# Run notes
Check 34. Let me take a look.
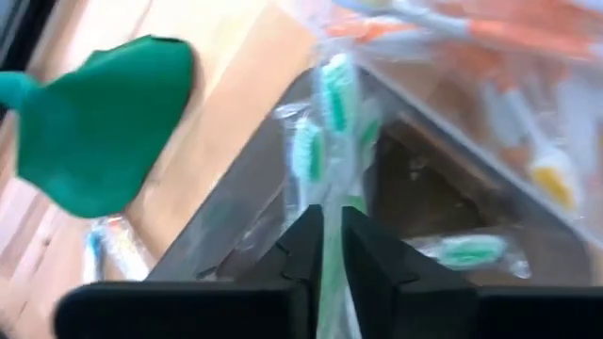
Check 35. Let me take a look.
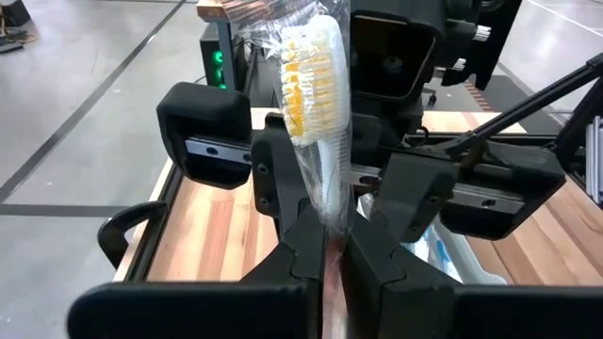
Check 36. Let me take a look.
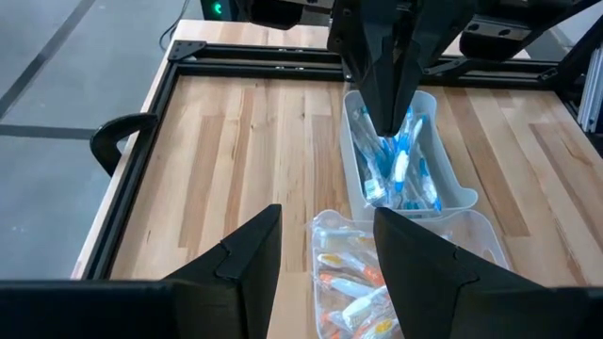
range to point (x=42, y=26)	209.7 cm
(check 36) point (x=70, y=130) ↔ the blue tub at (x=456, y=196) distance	187.2 cm
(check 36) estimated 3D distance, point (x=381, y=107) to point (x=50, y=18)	291.4 cm
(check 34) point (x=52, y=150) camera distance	23.1 cm
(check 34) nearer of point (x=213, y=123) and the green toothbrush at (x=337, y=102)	The green toothbrush at (x=337, y=102)
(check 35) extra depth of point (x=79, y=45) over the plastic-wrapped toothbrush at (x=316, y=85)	303.7 cm
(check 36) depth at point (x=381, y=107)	16.4 cm
